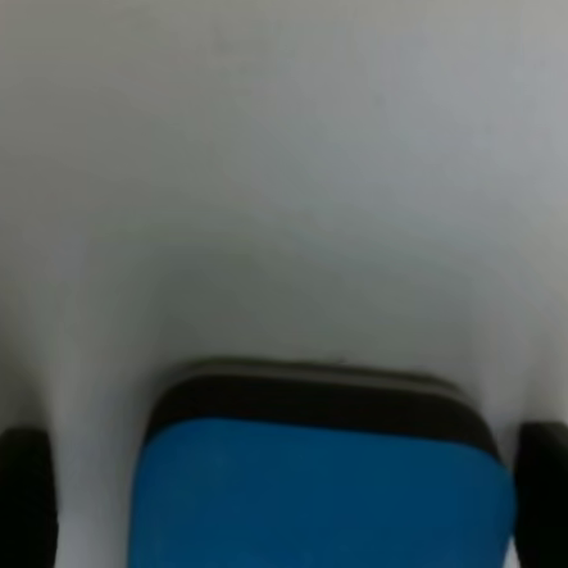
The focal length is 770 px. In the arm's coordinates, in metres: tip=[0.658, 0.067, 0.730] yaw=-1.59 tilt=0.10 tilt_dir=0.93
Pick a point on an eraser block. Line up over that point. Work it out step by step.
Eraser block: at (318, 489)
Spot straight below the gripper: (279, 453)
Gap right in the image: about 0.006 m
Gap up in the image: about 0.010 m, after correcting for the viewing angle (in raw pixels, the point is below the landing spot)
Image right, in the arm's axes = (cos(yaw), sin(yaw)) = (cos(-1.59), sin(-1.59)) = (-0.019, -1.000)
Image up, in the arm's axes = (-sin(yaw), cos(yaw)) = (1.000, -0.019)
Move = gap right * image right + gap up * image up = 0.006 * (-0.019, -1.000) + 0.010 * (1.000, -0.019) = (0.010, -0.006) m
Target = tip + move = (0.658, 0.067) + (0.010, -0.006) = (0.668, 0.061) m
Distance to move = sqrt(0.010^2 + (-0.006)^2) = 0.012 m
Lined up already (within 0.02 m)? 0.012 < 0.02, so yes
